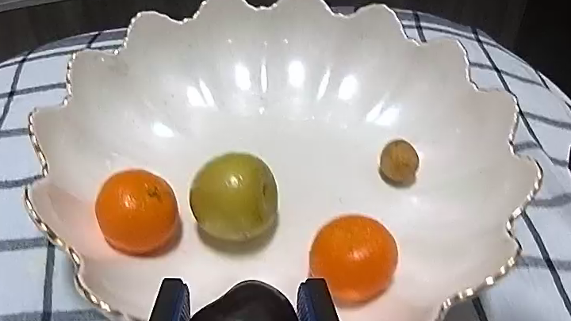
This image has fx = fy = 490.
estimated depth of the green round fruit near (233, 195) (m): 0.25
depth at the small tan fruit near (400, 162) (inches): 11
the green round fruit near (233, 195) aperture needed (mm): 47
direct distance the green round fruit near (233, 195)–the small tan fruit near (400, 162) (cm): 11
